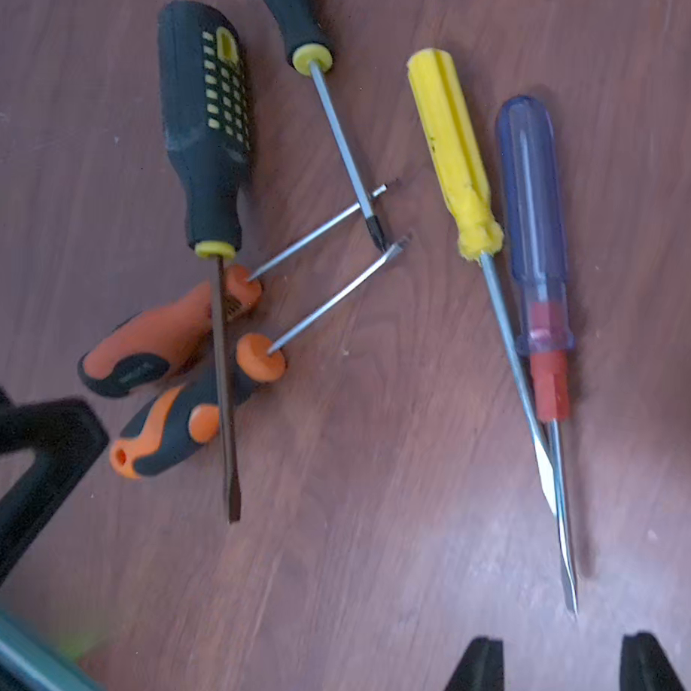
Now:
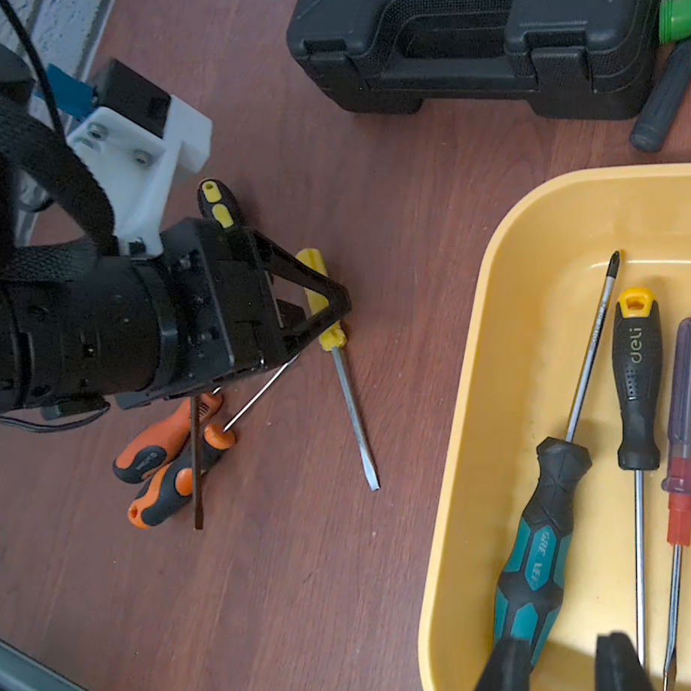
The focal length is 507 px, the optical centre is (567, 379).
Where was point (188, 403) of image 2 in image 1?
[207, 289]
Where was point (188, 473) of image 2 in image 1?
[210, 412]
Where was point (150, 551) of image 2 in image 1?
[147, 498]
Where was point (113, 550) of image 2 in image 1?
[88, 479]
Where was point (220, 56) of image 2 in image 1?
out of view
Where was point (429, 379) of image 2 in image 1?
[657, 357]
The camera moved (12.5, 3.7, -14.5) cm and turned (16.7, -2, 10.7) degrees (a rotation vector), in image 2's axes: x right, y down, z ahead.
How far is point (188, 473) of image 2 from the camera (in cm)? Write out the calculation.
Same point in image 1: (210, 412)
Lens distortion: small
Corrected for the turn = (210, 412) rotated by (-16.7, 2, -10.7) degrees = (235, 635)
Parallax in y = 635 − 473 = 162 px
Pixels from centre = 635 − 379 = 256 px
Depth = (focal length × move down − pixels from centre × move ahead) / parallax = (507 × 3.7 − 256 × (-14.5)) / 162 = (1875.9 − (-3712)) / 162 = 5587.9 / 162 = 34.5 cm
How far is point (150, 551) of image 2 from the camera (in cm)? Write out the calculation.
Same point in image 1: (147, 498)
Lens distortion: small, but non-square pixels can throw off triangulation
Depth ≈ 35.2 cm
